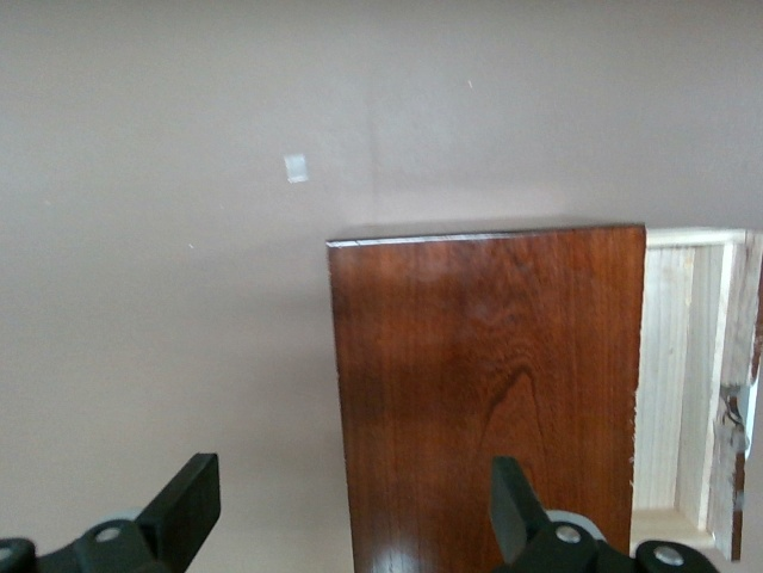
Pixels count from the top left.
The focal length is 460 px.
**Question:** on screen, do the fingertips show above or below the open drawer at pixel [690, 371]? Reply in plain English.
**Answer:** The fingertips appear below the open drawer at pixel [690, 371] in the photo.

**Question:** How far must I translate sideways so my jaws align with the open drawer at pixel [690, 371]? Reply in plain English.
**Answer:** It comes to 12.8 inches to the right.

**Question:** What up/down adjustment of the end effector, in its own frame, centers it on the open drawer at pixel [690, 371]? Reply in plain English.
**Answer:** The gripper should go 1.9 inches down.

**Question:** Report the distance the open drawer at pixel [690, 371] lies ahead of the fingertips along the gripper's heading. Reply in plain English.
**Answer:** About 12.0 inches, forward only.

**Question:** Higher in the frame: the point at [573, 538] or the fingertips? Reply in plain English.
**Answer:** In the frame, the fingertips appear higher than the point at [573, 538].

